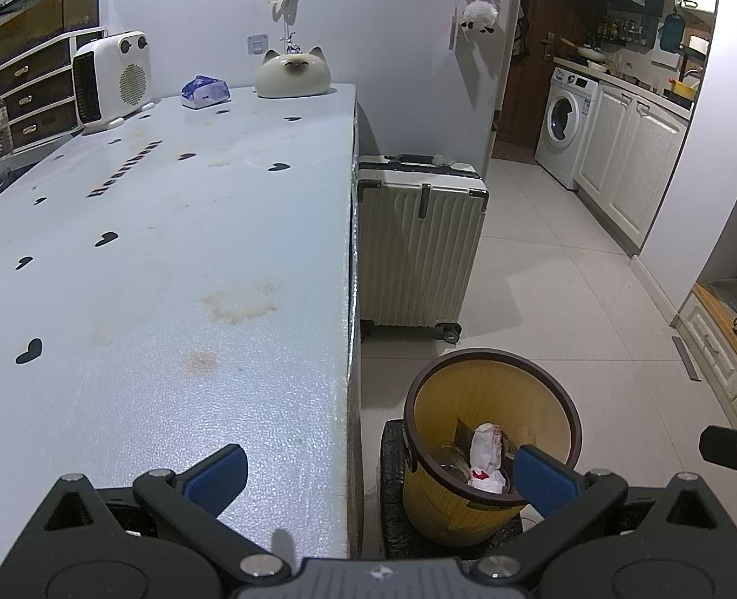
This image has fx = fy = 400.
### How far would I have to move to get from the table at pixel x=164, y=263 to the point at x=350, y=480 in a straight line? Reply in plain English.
Taking depth into account, the table at pixel x=164, y=263 and the point at x=350, y=480 are 0.244 metres apart.

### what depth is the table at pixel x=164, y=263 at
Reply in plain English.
The distance from the camera to the table at pixel x=164, y=263 is 0.315 metres.

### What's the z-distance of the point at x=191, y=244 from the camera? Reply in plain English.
In camera coordinates, the point at x=191, y=244 has a depth of 0.337 metres.

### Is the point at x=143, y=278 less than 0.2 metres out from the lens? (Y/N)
N

